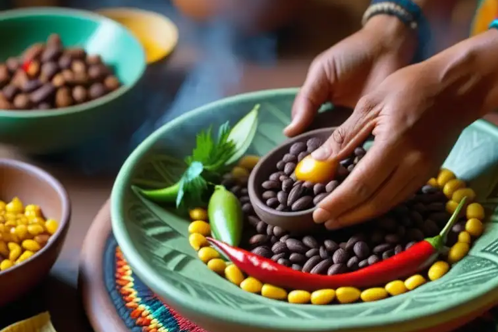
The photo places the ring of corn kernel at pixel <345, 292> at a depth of 99.0 cm.
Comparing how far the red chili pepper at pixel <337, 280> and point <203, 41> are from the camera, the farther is point <203, 41>.
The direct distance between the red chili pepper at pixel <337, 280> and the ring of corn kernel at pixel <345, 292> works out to 1.7 cm.
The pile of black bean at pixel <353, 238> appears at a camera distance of 104.2 cm.
